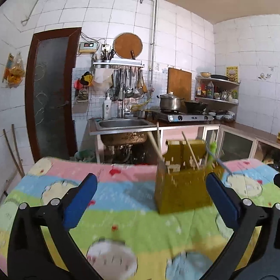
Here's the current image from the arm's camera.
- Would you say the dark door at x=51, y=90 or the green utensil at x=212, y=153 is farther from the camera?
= dark door
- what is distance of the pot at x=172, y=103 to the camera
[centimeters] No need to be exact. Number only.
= 135
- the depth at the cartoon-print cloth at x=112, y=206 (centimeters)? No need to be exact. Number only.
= 30
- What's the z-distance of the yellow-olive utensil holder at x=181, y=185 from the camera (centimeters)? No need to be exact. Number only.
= 26
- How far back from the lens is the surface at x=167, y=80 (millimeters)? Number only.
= 1662
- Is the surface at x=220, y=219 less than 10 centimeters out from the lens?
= nope
